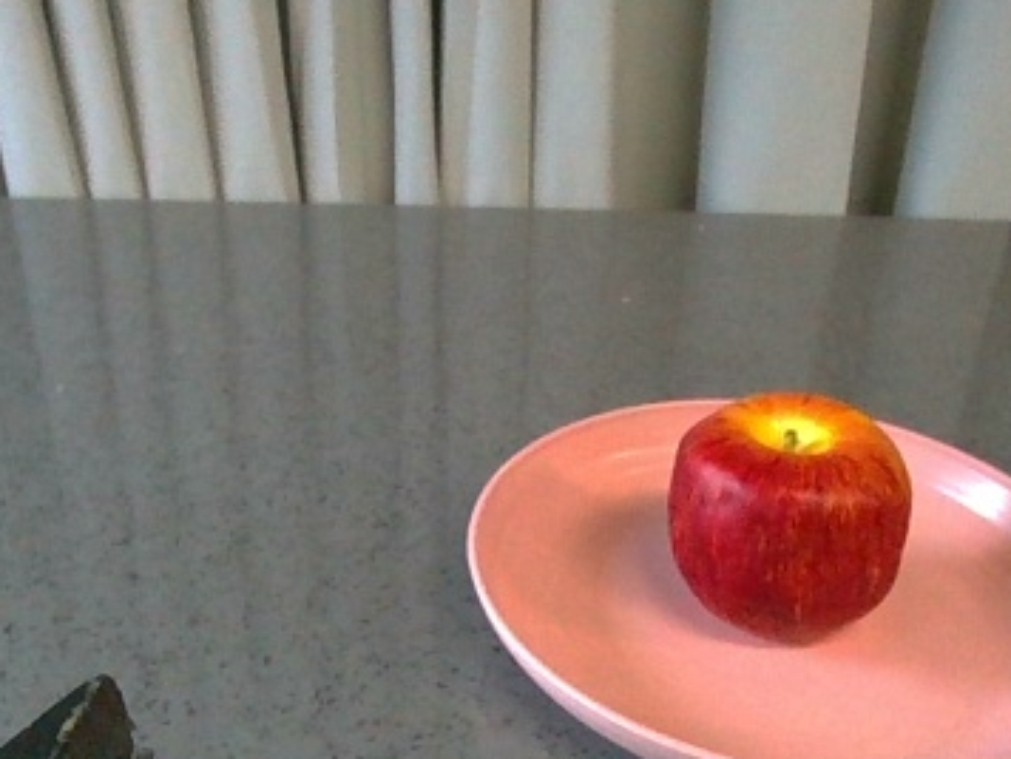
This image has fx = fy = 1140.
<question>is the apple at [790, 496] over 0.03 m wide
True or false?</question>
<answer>True.</answer>
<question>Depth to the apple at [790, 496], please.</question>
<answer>The z-distance from the camera to the apple at [790, 496] is 31.1 cm.</answer>
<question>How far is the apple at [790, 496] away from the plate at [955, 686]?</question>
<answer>Measured point to point, the apple at [790, 496] and the plate at [955, 686] are 8.1 cm apart.</answer>
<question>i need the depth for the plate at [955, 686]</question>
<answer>The camera is separated from the plate at [955, 686] by 33.1 cm.</answer>
